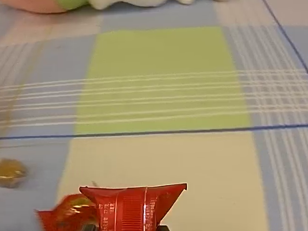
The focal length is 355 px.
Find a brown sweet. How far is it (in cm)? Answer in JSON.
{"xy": [7, 173], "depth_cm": 26.5}
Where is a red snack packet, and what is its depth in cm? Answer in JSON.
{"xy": [134, 228], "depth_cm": 13.1}
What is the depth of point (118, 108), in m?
0.309
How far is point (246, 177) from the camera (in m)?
0.238
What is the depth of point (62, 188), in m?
0.258
